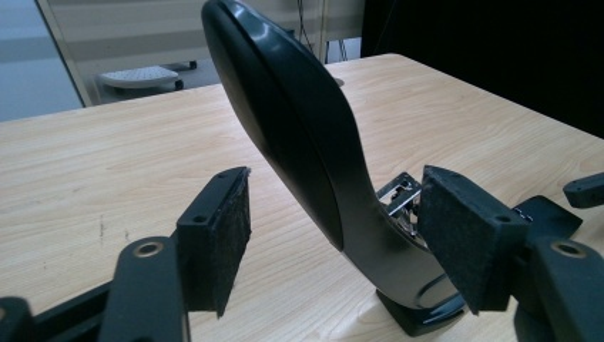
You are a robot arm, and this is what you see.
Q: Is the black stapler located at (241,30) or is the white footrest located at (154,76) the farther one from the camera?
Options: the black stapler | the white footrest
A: the white footrest
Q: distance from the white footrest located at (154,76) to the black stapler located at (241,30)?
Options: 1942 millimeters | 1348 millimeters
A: 1942 millimeters
